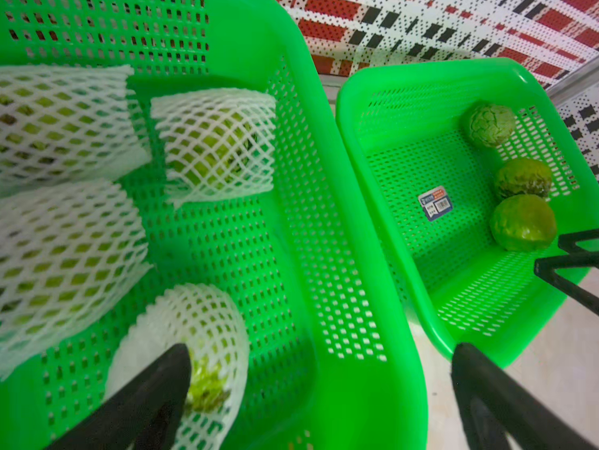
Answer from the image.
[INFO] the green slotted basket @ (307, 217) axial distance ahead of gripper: 0.15 m
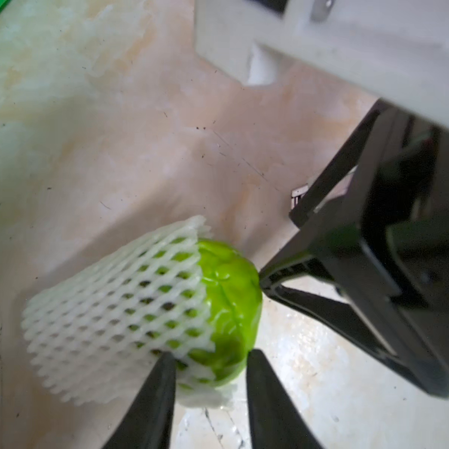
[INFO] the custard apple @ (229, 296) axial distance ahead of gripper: 0.02 m
